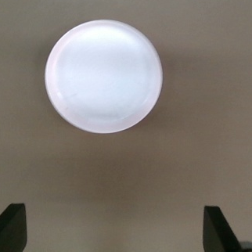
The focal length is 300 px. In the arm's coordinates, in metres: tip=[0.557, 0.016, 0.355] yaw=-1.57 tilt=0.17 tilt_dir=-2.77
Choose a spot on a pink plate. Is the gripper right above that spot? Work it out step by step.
Pink plate: at (103, 76)
Going straight down, the gripper lands at: (114, 80)
Gap right in the picture ≈ -0.019 m
Gap up in the picture ≈ 0.006 m
Picture right, in the arm's axes = (cos(yaw), sin(yaw)) = (cos(-1.57), sin(-1.57)) = (0.001, -1.000)
Picture up, in the arm's axes = (-sin(yaw), cos(yaw)) = (1.000, 0.001)
Move = gap right · picture right + gap up · picture up = -0.019 · (0.001, -1.000) + 0.006 · (1.000, 0.001) = (0.006, 0.019) m
Target = tip + move = (0.557, 0.016) + (0.006, 0.019) = (0.563, 0.035) m
Length of the move = √(0.006² + 0.019²) = 0.01992 m
Lined up (within 0.02 m)? 0.01992 < 0.02, so yes
